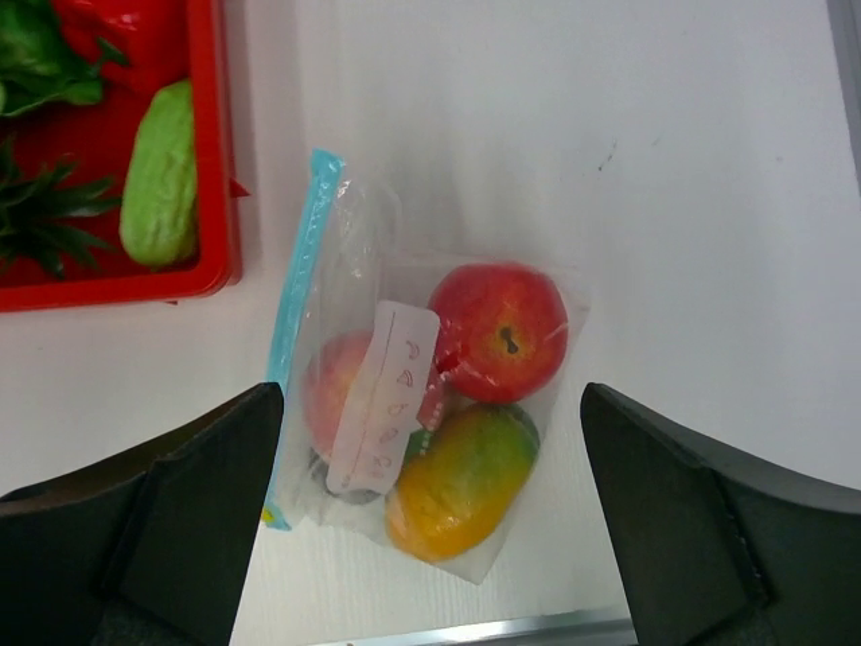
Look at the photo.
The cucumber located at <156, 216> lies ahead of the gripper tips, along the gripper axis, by 17.0 centimeters.
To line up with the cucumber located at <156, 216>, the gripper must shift left.
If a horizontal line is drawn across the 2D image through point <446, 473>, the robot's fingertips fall above it.
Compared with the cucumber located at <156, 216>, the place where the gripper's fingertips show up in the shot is lower.
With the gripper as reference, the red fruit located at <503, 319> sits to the right.
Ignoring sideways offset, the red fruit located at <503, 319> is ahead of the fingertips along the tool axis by 9.1 centimeters.
